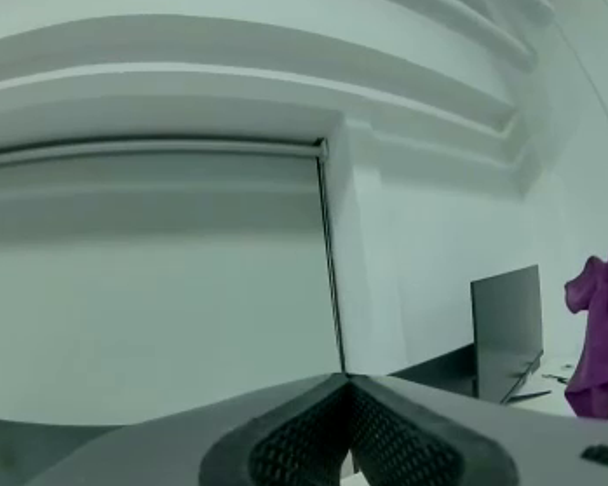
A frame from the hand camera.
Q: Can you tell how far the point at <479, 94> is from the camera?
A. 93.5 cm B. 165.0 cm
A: A
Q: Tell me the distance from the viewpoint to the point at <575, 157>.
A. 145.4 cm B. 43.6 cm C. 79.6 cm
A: C
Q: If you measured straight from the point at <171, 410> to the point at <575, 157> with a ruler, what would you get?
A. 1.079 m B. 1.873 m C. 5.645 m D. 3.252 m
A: B
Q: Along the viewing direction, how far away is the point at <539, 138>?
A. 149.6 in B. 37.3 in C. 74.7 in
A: B
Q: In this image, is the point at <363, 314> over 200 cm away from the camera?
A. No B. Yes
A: A
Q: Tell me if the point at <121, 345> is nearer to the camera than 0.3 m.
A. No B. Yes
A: A
